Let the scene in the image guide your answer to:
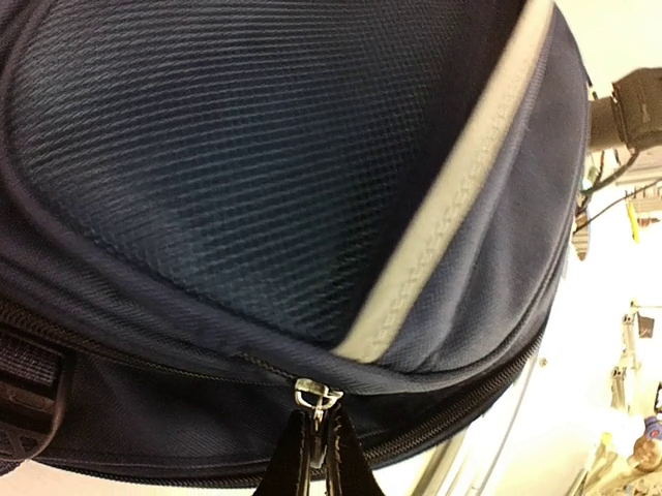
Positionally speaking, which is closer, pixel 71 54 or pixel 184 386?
pixel 71 54

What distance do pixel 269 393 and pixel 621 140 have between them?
42.4 centimetres

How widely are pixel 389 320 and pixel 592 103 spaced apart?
0.41 meters

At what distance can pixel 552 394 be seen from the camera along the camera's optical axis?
0.937 ft

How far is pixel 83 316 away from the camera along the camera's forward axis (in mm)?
76

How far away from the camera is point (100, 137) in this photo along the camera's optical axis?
6.8cm

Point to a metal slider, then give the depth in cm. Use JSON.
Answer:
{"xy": [316, 393], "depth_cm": 8.7}

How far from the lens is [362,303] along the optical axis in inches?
3.38

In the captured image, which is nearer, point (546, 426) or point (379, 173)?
point (379, 173)

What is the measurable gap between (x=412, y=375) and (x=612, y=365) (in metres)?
0.69

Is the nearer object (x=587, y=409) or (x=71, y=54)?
(x=71, y=54)

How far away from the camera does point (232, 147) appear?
7.9 cm

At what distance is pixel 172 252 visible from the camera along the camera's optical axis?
2.89 inches

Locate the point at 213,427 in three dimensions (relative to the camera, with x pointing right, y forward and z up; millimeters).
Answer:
(-35, 100, -61)

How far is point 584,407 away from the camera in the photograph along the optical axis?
37.6 centimetres

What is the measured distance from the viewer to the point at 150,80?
0.234 feet

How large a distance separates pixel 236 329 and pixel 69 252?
0.04 metres

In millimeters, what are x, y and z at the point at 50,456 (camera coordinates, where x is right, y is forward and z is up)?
(-93, 79, -73)
